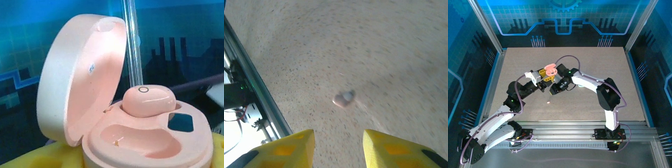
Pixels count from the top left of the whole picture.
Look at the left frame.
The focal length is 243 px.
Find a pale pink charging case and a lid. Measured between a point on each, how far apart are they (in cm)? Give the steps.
Pale pink charging case: pixel (148, 163), depth ≈ 5.7 cm
Lid: pixel (80, 76), depth ≈ 7.5 cm
Gap in the image plane ≈ 2.8 cm
Depth gap = 7.5 - 5.7 = 1.8 cm
Straight-line distance = sqrt(gap in the image plane^2 + depth gap^2) = sqrt(2.8^2 + 1.8^2) = 3.3 cm
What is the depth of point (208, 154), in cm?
6.4
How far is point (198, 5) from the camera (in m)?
0.767
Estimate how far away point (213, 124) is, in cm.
17.9
